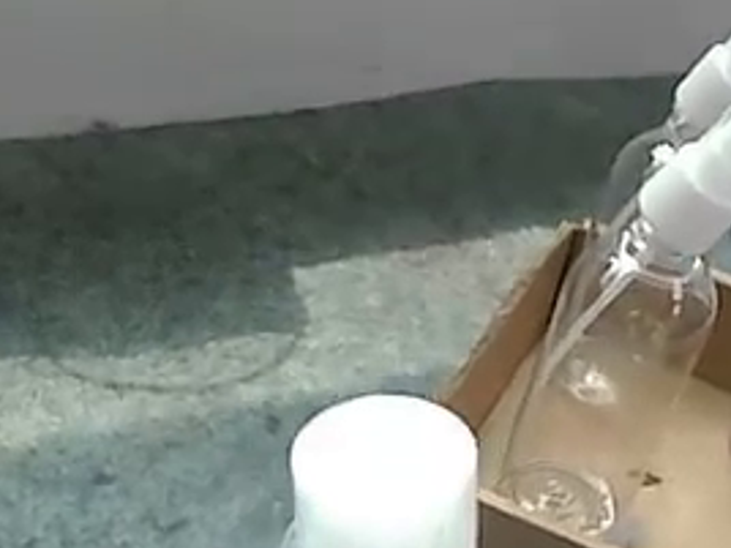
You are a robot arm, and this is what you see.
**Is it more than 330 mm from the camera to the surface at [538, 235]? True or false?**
True

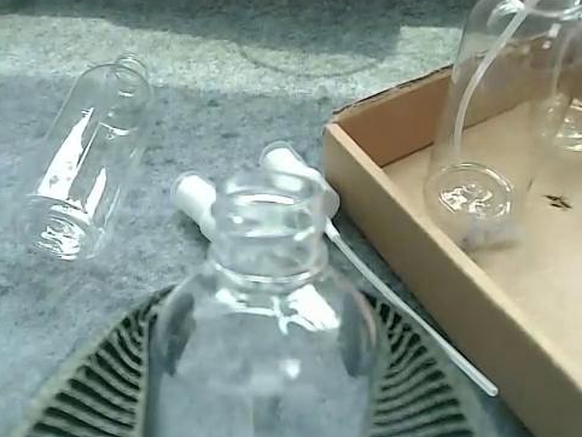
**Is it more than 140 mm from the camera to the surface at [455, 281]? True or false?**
True

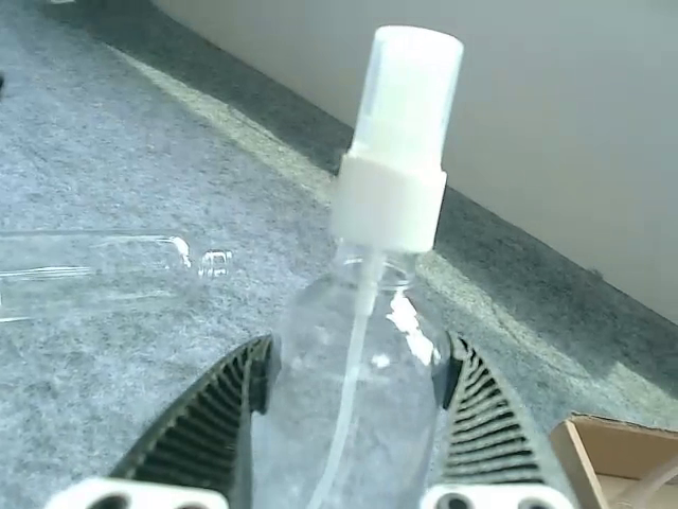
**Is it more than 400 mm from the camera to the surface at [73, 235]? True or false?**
False

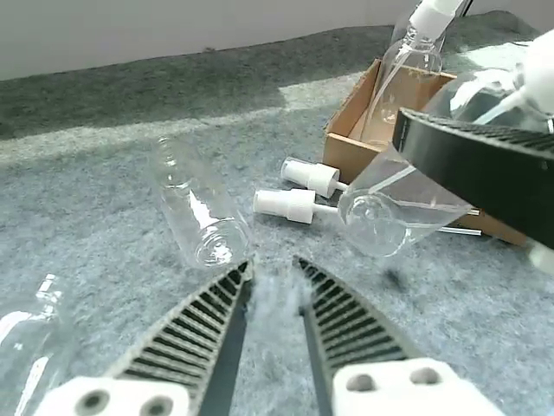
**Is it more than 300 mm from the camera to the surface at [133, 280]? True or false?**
False

